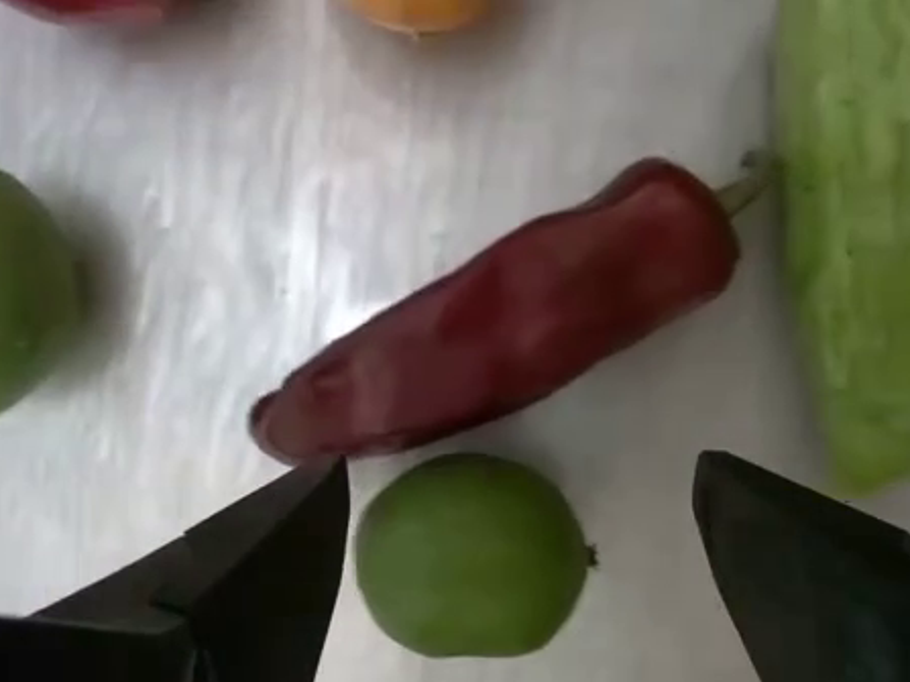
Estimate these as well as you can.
The long dark red pepper at [495, 334] is approximately 3.5 cm in width.
Between the pale green cucumber at [902, 224] and the green lime at [473, 552], the distance is 10.7 cm.
The overall length of the long dark red pepper at [495, 334] works out to 11.6 cm.
